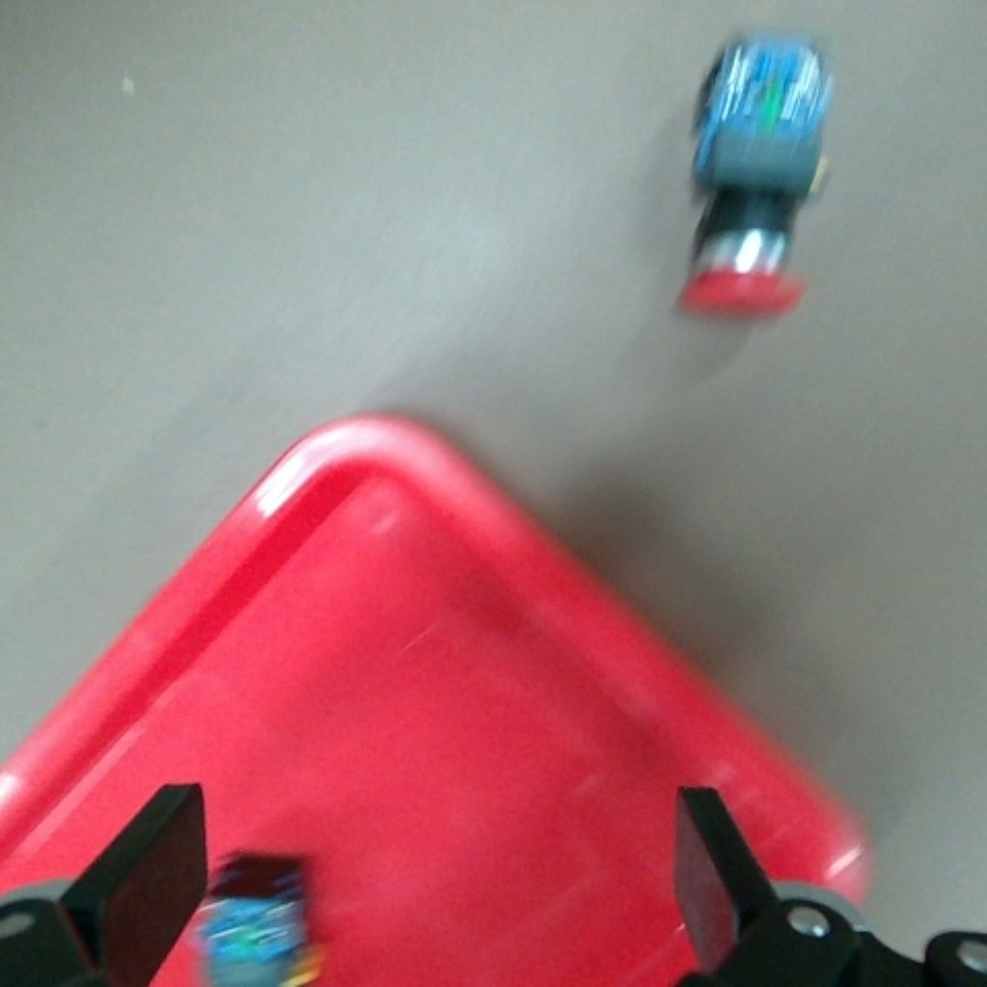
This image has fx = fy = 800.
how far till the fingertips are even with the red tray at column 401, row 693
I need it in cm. About 13.4 centimeters
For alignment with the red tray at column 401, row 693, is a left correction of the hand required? Yes
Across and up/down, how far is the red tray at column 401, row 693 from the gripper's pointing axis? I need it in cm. Left by 2.4 centimeters and down by 2.1 centimeters
